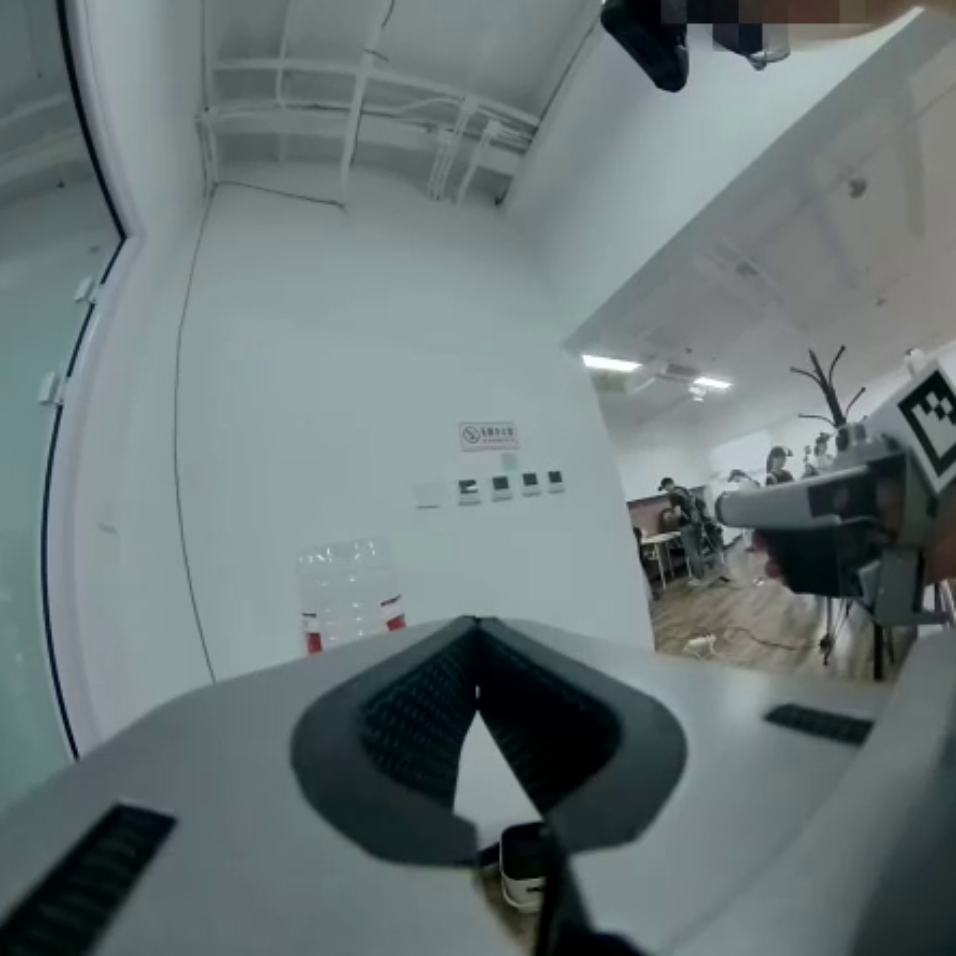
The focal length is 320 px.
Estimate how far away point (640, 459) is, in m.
4.731
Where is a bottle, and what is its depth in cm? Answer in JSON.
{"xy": [345, 597], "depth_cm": 65.9}
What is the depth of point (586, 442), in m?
1.459
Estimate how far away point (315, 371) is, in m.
1.079
